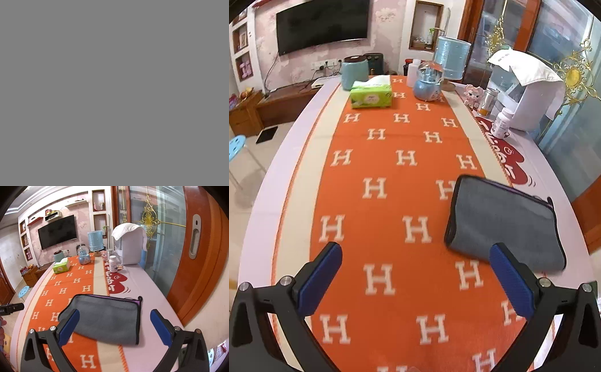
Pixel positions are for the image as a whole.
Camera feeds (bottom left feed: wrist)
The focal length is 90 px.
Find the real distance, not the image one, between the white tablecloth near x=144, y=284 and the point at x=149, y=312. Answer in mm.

175

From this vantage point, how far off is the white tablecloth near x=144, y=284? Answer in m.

0.456

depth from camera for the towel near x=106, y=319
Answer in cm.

29.9

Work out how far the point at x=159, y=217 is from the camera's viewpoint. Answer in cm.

31.4

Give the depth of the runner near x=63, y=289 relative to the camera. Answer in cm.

45.6

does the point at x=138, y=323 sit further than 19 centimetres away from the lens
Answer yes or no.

Yes

